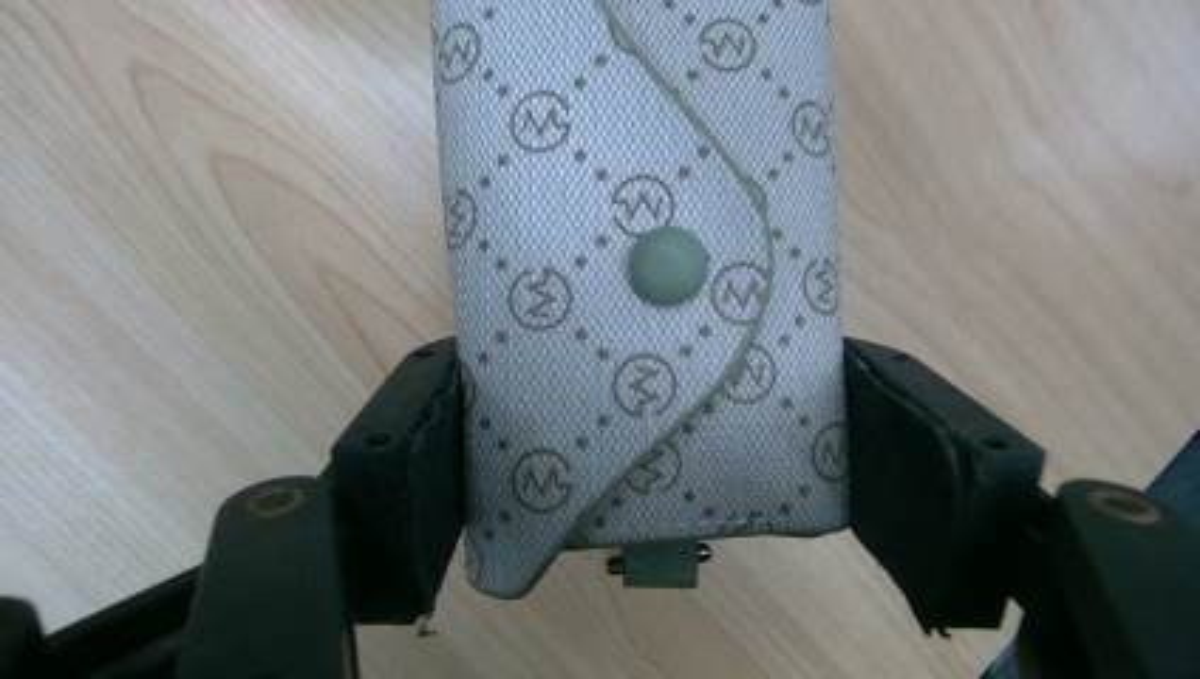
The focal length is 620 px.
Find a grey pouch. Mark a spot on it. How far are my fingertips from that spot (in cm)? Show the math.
Where the fingertips would meet: at (647, 375), depth: about 11.2 cm
Grey pouch: at (643, 284), depth: about 8.2 cm
Forward = object depth - fingertip depth = 8.2 - 11.2 = -3.0 cm
Right of the fingertips: about -0.3 cm
Down from the fingertips: about -1.4 cm
Distance = sqrt(forward^2 + right^2 + down^2) = sqrt((-3.0)^2 + (-0.3)^2 + (-1.4)^2) = 3.3 cm
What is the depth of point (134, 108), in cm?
15.5
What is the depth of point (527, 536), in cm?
8.6
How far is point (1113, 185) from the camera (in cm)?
20.1
